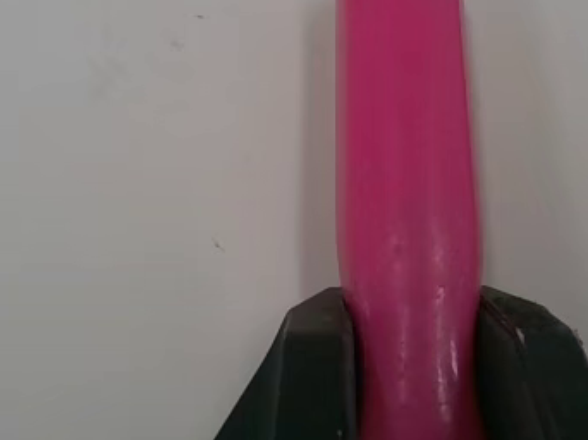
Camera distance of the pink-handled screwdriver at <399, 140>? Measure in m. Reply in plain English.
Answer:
Somewhere near 0.094 m.
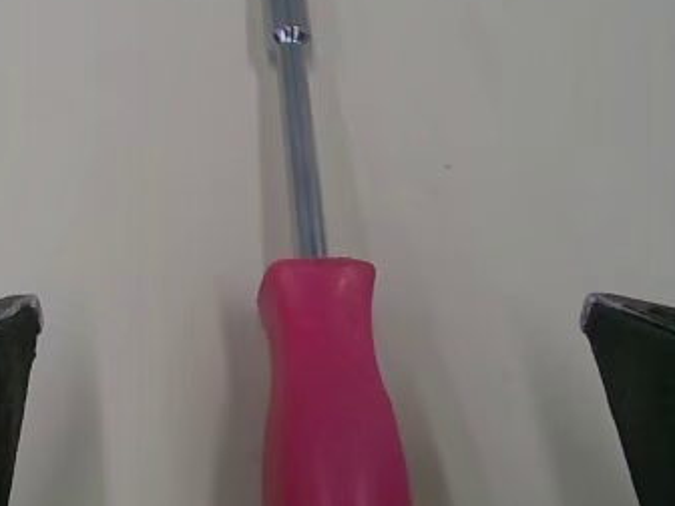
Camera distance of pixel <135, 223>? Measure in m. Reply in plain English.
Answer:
Somewhere near 0.144 m.
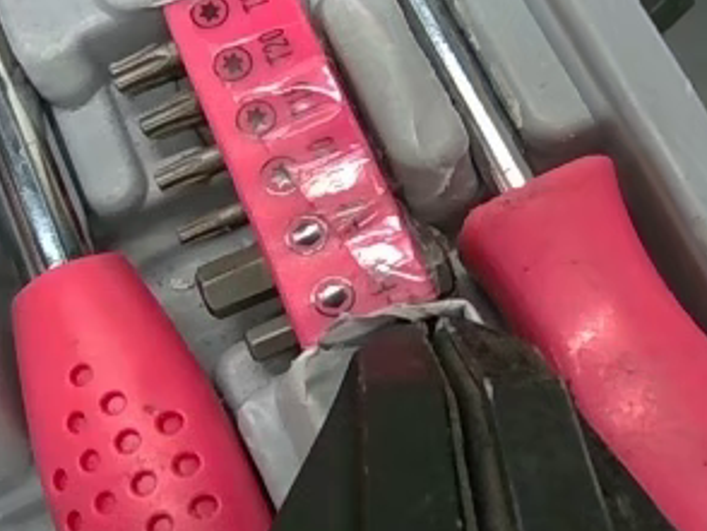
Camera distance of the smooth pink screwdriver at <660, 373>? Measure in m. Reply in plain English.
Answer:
Somewhere near 0.094 m.
